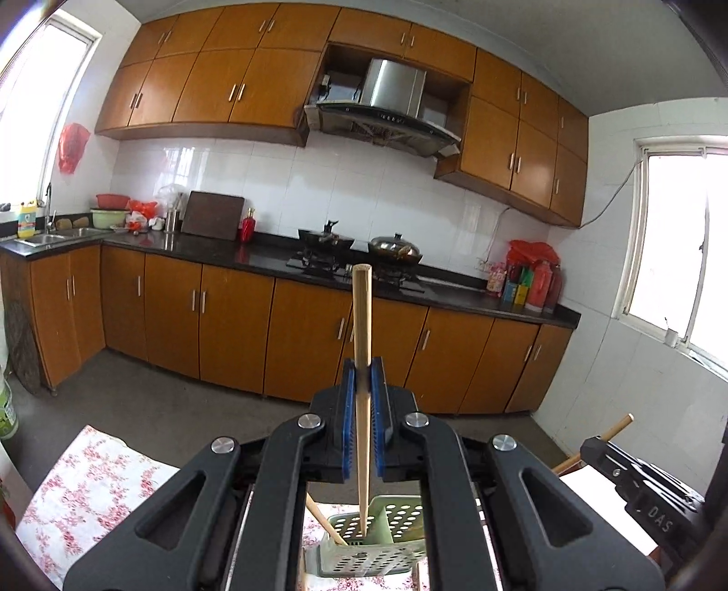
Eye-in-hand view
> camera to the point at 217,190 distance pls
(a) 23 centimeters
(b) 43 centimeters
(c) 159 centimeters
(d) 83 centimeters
c
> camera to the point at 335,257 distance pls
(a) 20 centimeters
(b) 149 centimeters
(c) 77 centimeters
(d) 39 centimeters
b
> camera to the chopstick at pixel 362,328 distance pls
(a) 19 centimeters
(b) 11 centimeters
b
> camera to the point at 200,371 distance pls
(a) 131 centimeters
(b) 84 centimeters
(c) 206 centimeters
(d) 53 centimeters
a
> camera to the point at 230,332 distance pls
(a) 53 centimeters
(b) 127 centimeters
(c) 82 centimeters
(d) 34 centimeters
b
